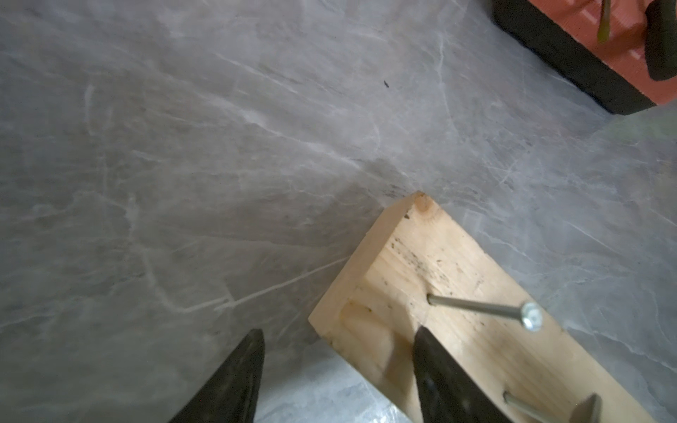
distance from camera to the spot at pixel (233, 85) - 14.5 centimeters
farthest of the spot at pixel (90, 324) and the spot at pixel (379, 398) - The spot at pixel (379, 398)
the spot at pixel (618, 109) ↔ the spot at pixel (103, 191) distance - 43.8 centimeters
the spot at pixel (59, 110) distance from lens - 11.7 centimeters
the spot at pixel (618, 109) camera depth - 24.8 centimeters
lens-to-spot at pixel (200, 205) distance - 12.5 centimeters
